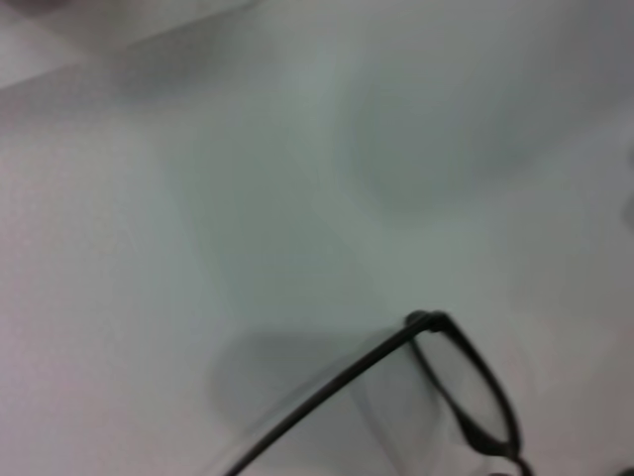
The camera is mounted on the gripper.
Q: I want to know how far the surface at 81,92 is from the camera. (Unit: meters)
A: 0.215 m.
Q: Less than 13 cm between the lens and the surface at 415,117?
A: No.
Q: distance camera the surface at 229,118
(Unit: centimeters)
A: 23.5 cm.
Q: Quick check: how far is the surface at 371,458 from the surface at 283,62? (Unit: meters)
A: 0.172 m.
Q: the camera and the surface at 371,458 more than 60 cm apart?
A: No.
